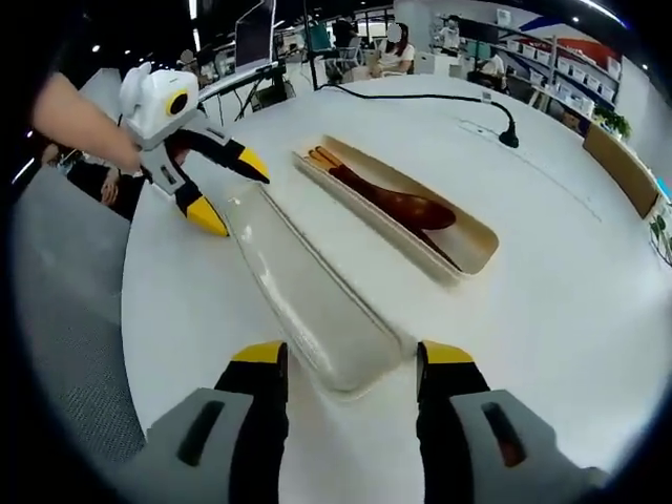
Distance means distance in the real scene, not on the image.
Measured point to point, pixel (279, 126) and pixel (361, 408) are 44.2 centimeters apart.
Pixel (519, 324) sits 11.6 centimeters from the camera.
Pixel (422, 63) appears at a camera distance of 241.8 centimeters.
Comparing how far pixel (424, 281) and pixel (355, 250) are from the camera, the nearer is pixel (424, 281).
Pixel (354, 398) has a depth from the camera of 10.7 centimeters.
The z-distance from the camera to pixel (361, 408) is 10.2 centimeters.
Pixel (279, 126) appears at a camera distance of 37.1 centimeters.
A string stretched from pixel (355, 250) to pixel (519, 324) would measure 14.0 centimeters.
